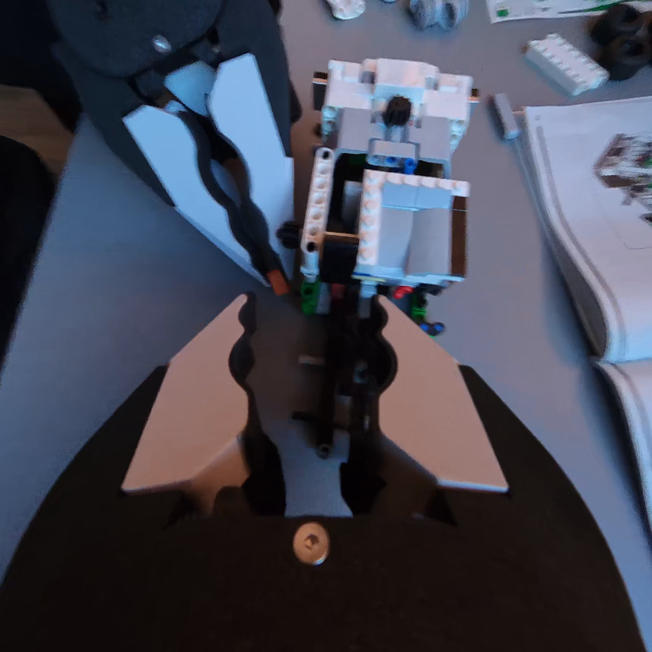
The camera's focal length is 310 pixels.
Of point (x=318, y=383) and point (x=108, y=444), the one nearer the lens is point (x=108, y=444).
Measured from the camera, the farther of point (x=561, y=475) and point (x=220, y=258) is point (x=220, y=258).
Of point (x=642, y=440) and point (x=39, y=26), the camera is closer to point (x=642, y=440).
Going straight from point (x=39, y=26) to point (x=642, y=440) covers 47 centimeters.
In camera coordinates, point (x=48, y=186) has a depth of 26 centimeters.
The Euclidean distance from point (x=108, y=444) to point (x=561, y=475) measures 10 centimeters.
